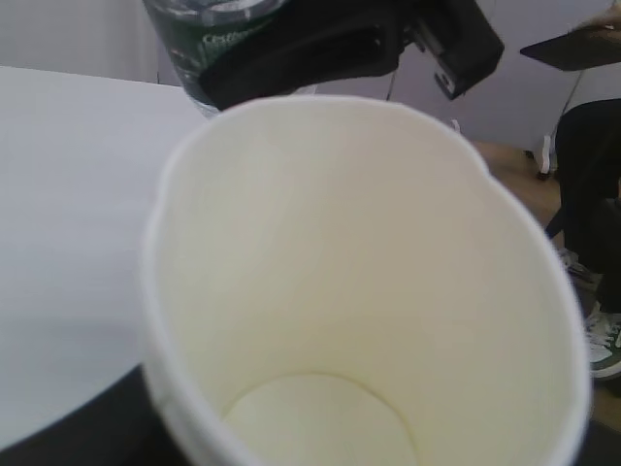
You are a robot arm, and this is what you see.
<question>How far is the spot at <1, 205> from where the picture was taken? (Unit: meters) No need to be exact.</question>
<answer>0.31</answer>
<question>How far is the spot at <107, 141> from where the picture was taken? (Unit: meters) No need to be exact.</question>
<answer>0.39</answer>
<question>How far is the spot at <518, 167> from where the picture was taken? (Unit: meters) No need to be exact.</question>
<answer>1.92</answer>
<question>How far is the spot at <131, 335> from where the picture was taken? (Unit: meters) No need to be exact.</question>
<answer>0.24</answer>
<question>How far is the spot at <63, 83> from where the picture was taken? (Unit: meters) No need to be exact.</question>
<answer>0.46</answer>
